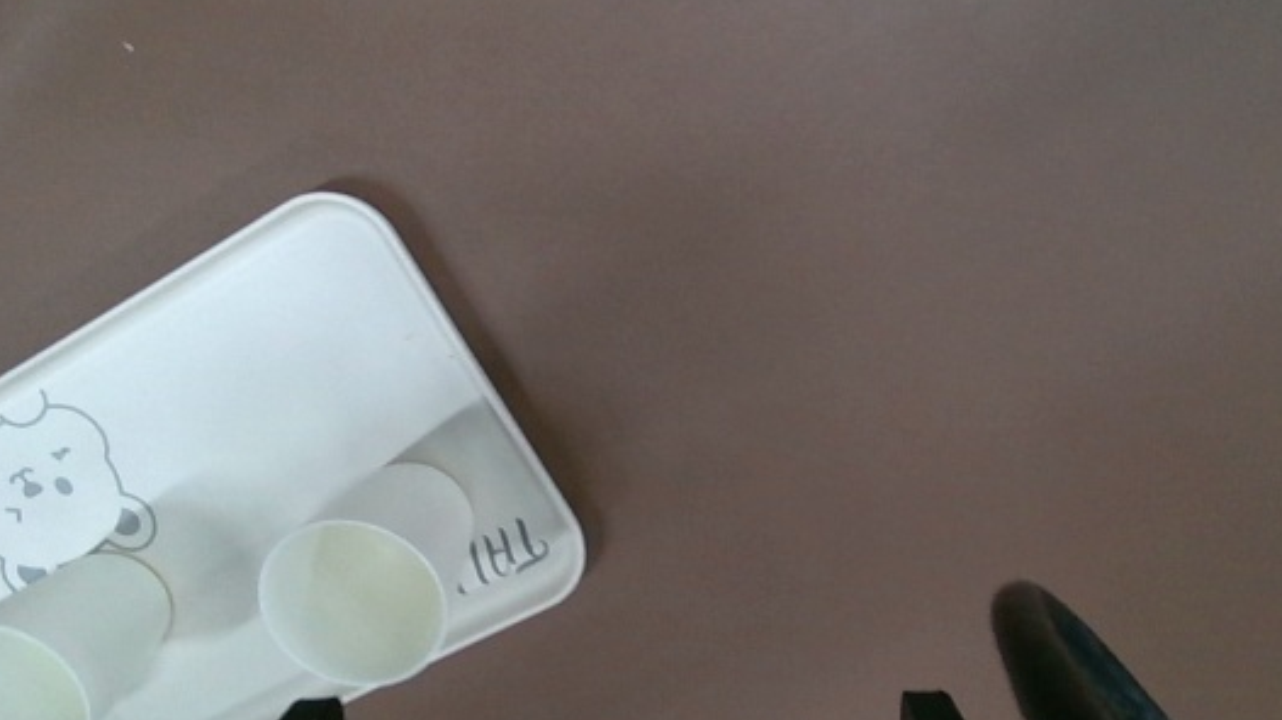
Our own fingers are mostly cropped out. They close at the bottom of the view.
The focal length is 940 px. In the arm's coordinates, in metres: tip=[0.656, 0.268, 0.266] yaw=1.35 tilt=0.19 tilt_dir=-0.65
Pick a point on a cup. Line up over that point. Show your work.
Cup: pixel (15, 682)
Where the gripper would land: (700, 325)
Gap right in the image ≈ -0.286 m
Gap up in the image ≈ -0.133 m
Image right, in the arm's axes = (cos(yaw), sin(yaw)) = (cos(1.35), sin(1.35)) = (0.219, 0.976)
Image up, in the arm's axes = (-sin(yaw), cos(yaw)) = (-0.976, 0.219)
Move = gap right · image right + gap up · image up = -0.286 · (0.219, 0.976) + (-0.133) · (-0.976, 0.219) = (0.067, -0.308) m
Target = tip + move = (0.656, 0.268) + (0.067, -0.308) = (0.723, -0.040) m
Distance to move = √(0.067² + (-0.308)²) = 0.315 m
Lined up already (within 0.02 m)? 0.315 ≥ 0.02, so no
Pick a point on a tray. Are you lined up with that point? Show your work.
Tray: pixel (297, 361)
Where the gripper would land: (700, 325)
Gap right in the image ≈ -0.185 m
Gap up in the image ≈ -0.016 m
Image right, in the arm's axes = (cos(yaw), sin(yaw)) = (cos(1.35), sin(1.35)) = (0.219, 0.976)
Image up, in the arm's axes = (-sin(yaw), cos(yaw)) = (-0.976, 0.219)
Move = gap right · image right + gap up · image up = -0.185 · (0.219, 0.976) + (-0.016) · (-0.976, 0.219) = (-0.025, -0.184) m
Target = tip + move = (0.656, 0.268) + (-0.025, -0.184) = (0.631, 0.084) m
Distance to move = √((-0.025)² + (-0.184)²) = 0.186 m
Lined up (within 0.02 m)? 0.186 ≥ 0.02, so no
